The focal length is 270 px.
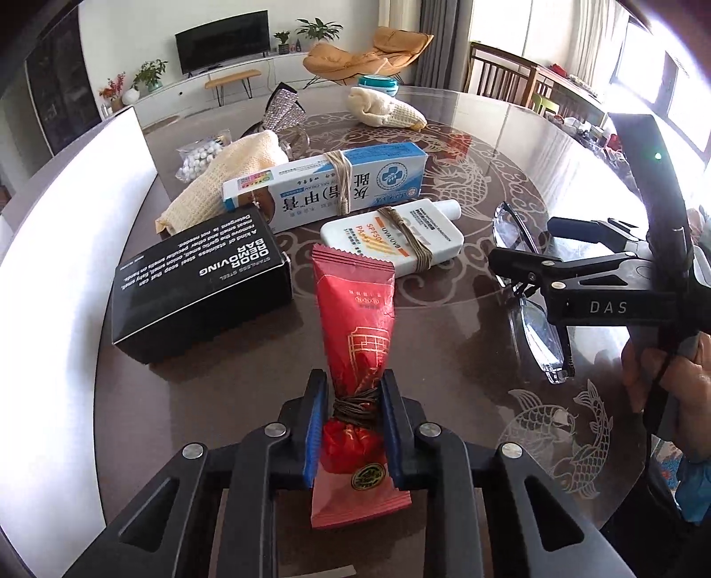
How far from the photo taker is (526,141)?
13.02 inches

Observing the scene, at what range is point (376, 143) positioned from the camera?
26.3 centimetres

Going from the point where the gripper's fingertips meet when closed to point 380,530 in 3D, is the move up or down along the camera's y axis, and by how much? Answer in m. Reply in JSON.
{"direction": "down", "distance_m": 0.066}

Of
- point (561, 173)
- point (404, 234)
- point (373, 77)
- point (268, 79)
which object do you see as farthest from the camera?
point (268, 79)

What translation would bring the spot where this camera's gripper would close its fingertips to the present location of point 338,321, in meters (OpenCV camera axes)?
(-0.004, -0.030, -0.024)

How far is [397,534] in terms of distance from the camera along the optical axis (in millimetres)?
92

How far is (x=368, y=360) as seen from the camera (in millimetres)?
100

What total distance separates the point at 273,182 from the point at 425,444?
0.16m

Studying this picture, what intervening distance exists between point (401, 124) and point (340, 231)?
23.5cm

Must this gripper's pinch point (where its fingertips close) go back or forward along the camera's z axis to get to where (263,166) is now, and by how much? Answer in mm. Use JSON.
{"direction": "forward", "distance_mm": 32}

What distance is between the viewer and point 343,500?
8.3 cm

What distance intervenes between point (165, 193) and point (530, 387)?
353 mm

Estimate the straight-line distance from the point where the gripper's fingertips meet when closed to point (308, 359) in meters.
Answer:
0.02

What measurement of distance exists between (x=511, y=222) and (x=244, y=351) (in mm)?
197

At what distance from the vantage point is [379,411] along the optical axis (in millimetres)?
98

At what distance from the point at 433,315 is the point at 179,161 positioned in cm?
34.1

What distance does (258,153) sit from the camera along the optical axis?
0.16 meters

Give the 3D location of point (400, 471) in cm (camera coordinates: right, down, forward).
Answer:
(1.4, 4.4, 6.3)

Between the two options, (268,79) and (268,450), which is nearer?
(268,450)

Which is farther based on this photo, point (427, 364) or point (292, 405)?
point (427, 364)

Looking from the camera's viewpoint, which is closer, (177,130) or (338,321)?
(338,321)

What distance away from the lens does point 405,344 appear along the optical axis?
0.14m

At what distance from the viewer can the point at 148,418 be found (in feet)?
0.38

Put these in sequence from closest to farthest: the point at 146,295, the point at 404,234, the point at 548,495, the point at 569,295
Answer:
1. the point at 548,495
2. the point at 569,295
3. the point at 146,295
4. the point at 404,234

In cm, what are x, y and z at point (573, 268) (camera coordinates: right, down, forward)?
(11.5, -2.1, 10.4)

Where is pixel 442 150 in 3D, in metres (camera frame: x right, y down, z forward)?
(0.108, -0.181, 0.263)

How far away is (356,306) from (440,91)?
2.078 feet
